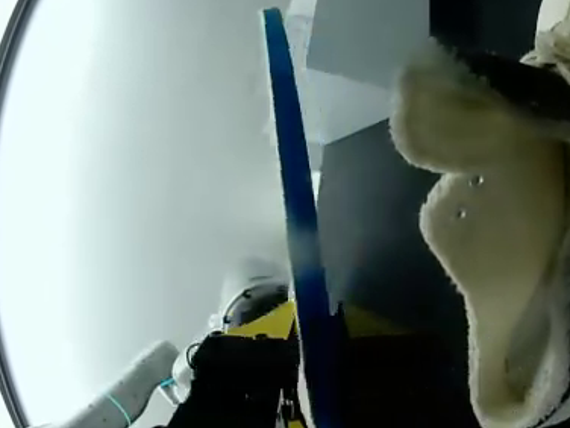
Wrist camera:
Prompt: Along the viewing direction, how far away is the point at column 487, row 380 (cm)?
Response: about 12.5 cm

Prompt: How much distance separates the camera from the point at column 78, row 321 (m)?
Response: about 1.447 m

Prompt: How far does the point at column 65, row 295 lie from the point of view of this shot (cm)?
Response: about 143.8 cm

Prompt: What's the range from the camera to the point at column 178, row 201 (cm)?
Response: about 151.1 cm

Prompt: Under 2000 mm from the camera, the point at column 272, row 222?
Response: yes

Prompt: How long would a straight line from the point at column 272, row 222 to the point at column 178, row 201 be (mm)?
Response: about 478 mm

